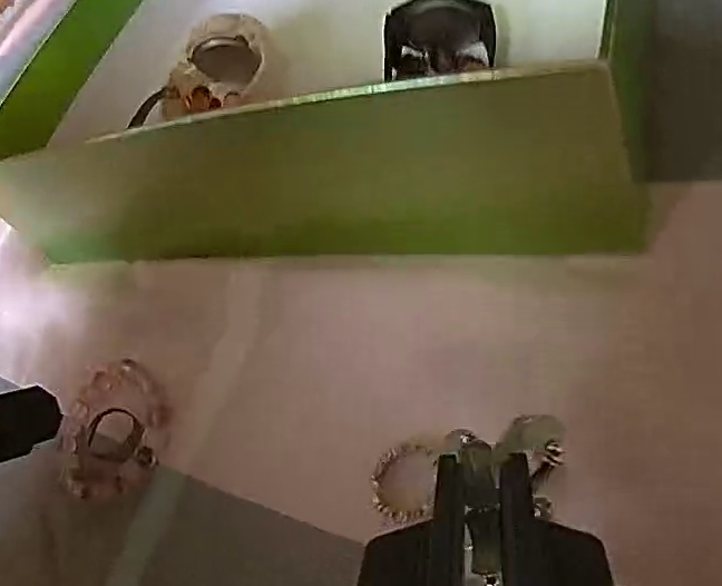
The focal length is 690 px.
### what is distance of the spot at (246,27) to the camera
0.286 m

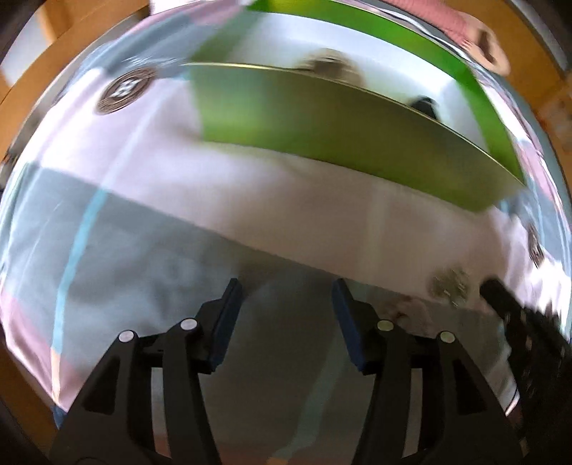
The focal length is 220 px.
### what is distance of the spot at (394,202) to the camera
0.153 m

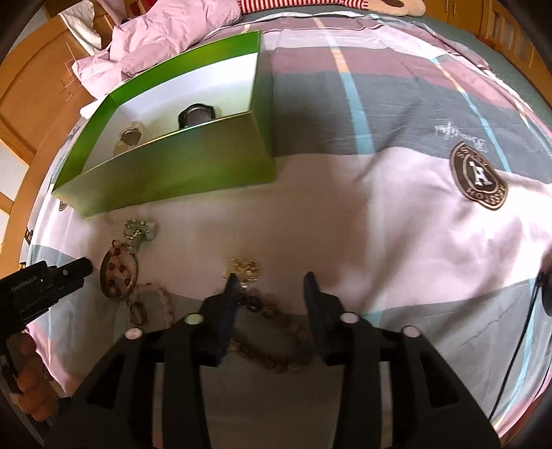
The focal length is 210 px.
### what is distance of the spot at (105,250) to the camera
0.184 m

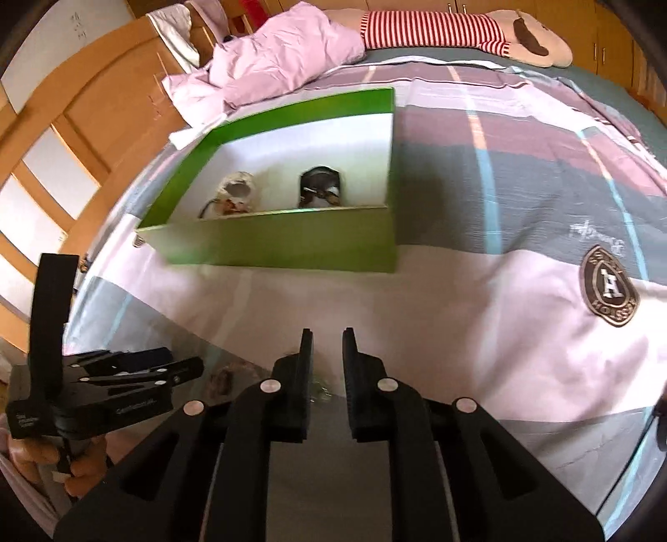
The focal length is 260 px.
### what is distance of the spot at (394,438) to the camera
0.055 m

